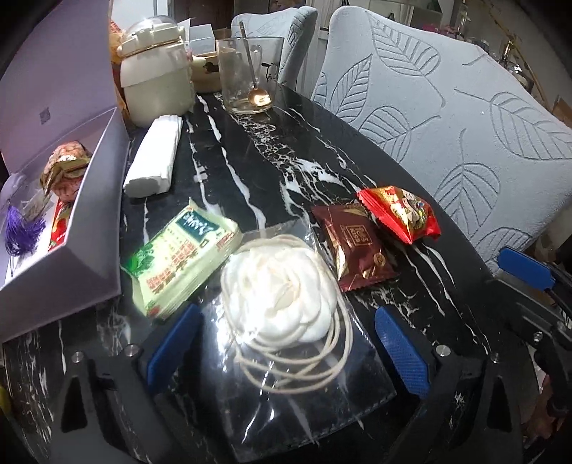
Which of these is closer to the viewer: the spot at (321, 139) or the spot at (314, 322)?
The spot at (314, 322).
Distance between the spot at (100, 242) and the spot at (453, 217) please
Approx. 13.1 inches.
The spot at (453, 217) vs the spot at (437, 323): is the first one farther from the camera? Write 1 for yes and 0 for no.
1
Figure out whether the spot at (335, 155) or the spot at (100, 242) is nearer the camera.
The spot at (100, 242).
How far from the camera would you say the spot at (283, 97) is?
Approx. 11.7 inches.
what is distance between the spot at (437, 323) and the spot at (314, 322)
Approx. 3.5 inches.
